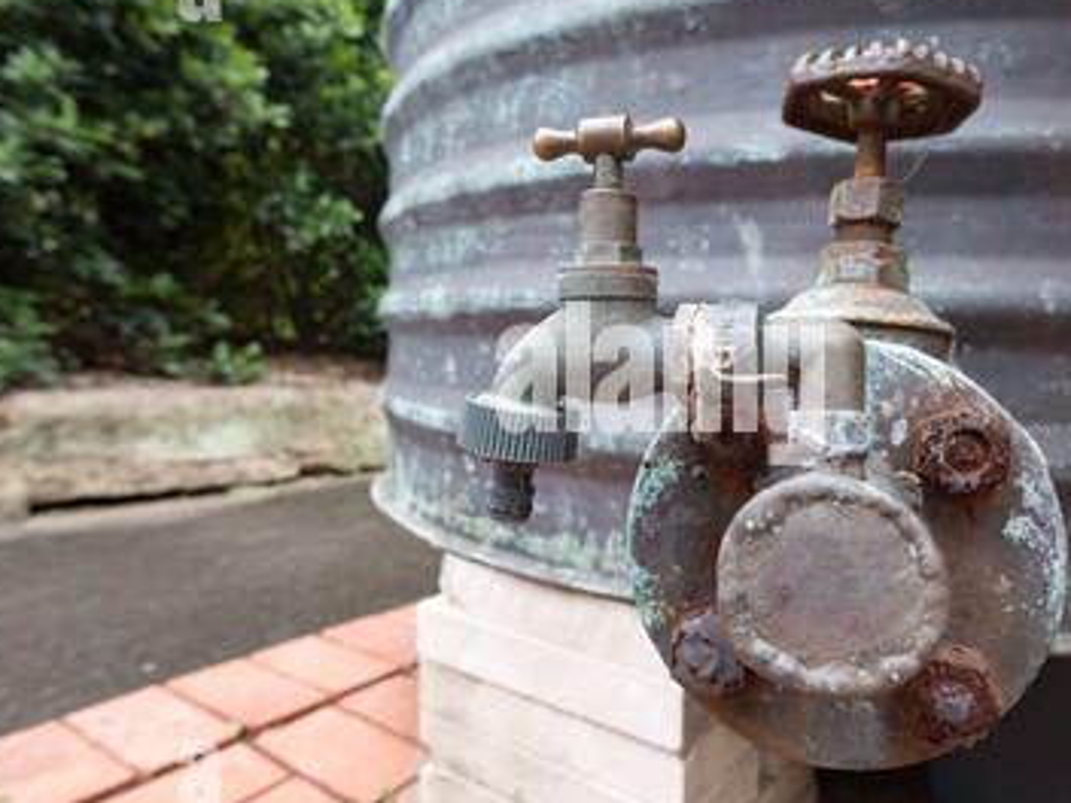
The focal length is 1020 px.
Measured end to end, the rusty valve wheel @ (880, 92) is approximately 7.7 cm.
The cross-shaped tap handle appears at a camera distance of 42.1 cm.
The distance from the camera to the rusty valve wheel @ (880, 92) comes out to 40.3 cm.
